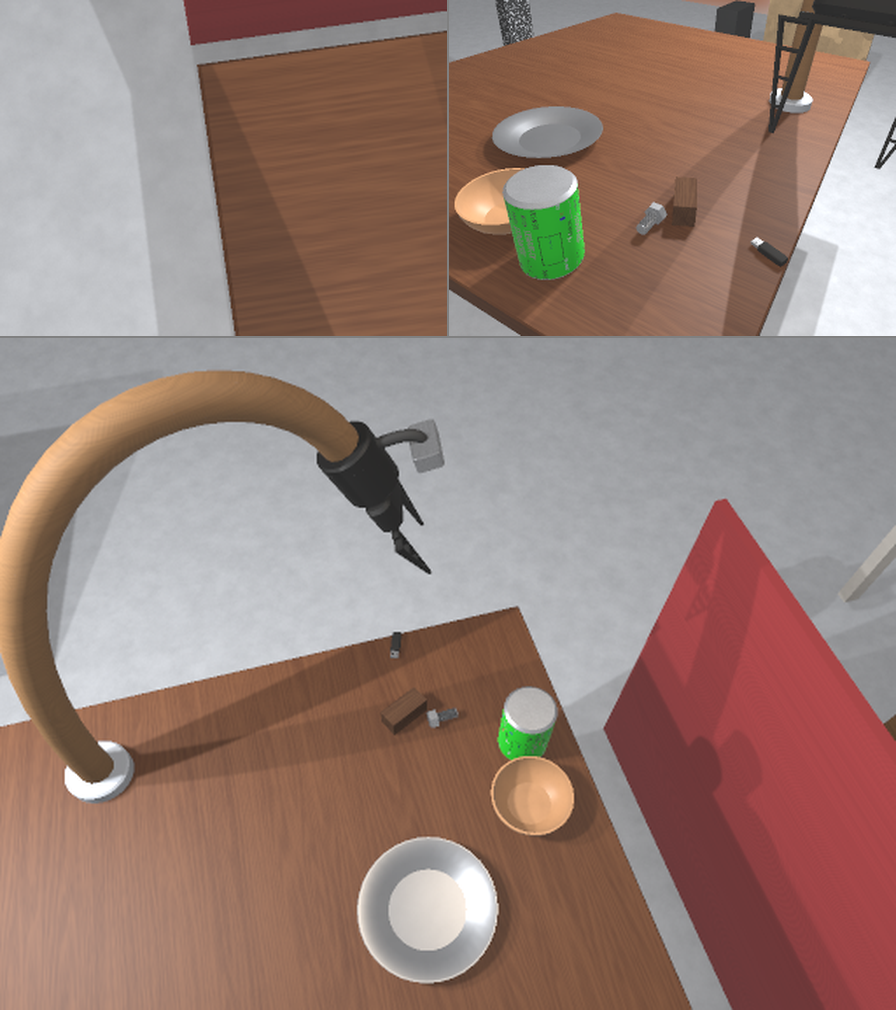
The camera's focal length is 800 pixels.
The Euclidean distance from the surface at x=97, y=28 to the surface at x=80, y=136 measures six inches.
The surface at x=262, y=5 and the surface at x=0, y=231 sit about eighteen inches from each other.
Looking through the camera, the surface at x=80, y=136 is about forty-four inches away.
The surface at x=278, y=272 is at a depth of fourteen inches.
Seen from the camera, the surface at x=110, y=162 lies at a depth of forty-three inches.
